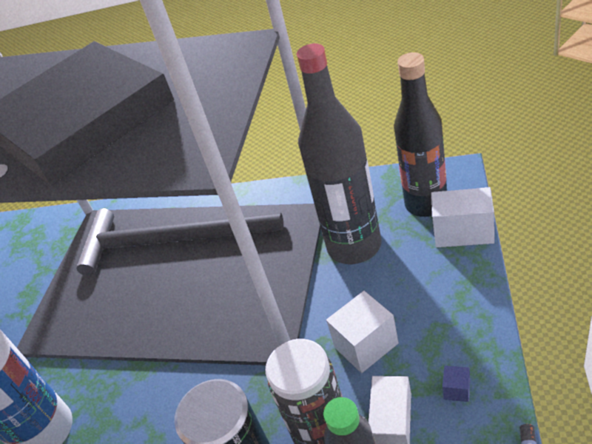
Operator: What depth would a depth sensor at the camera report for point (415, 348) (metres)? Just the number.
Robot: 0.789
Operator: which one is more distant the box at (78, 109) or point (83, 388)
Robot: point (83, 388)
Operator: Which object has the greater depth, the bottle at (418, 138) or point (217, 405)?
Robot: bottle at (418, 138)
Operator: Tell me whether point (307, 421) is closer to the camera than the hammer at (161, 234).
Robot: yes
Operator: depth of point (111, 412)
Measure in metres. Just the number.
Robot: 0.817
